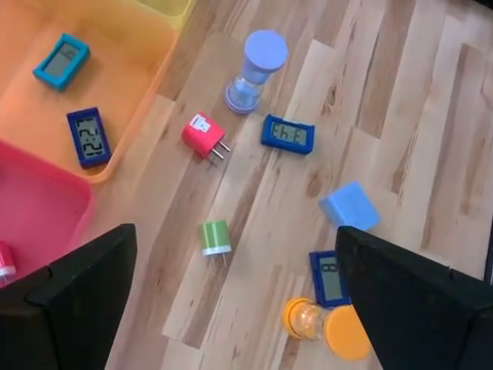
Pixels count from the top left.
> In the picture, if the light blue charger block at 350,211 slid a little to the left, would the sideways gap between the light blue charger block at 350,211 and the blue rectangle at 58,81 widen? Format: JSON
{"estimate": "no"}
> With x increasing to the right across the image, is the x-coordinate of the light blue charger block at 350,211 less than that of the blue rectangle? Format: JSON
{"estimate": "no"}
